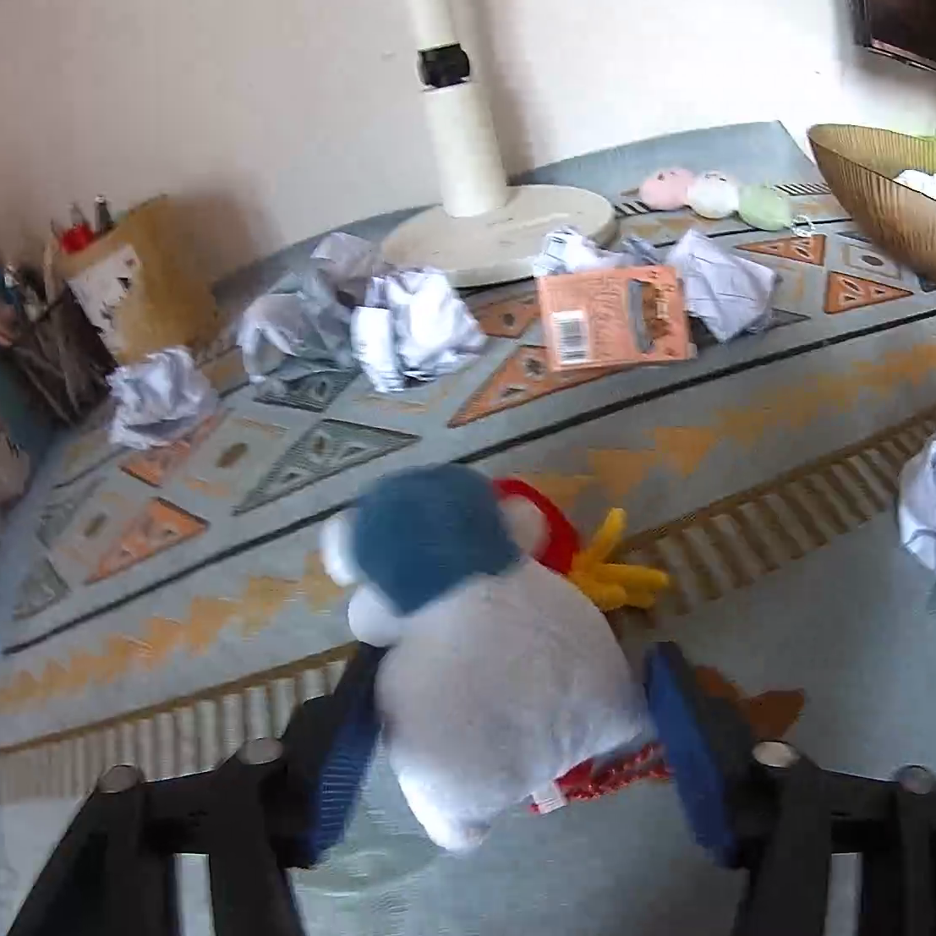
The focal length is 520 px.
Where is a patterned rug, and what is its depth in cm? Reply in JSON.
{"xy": [860, 756], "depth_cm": 10.2}
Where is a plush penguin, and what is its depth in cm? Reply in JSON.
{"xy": [487, 654], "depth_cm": 9.6}
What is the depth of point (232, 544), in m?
0.186
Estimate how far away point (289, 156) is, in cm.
30.0
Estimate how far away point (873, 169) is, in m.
0.280
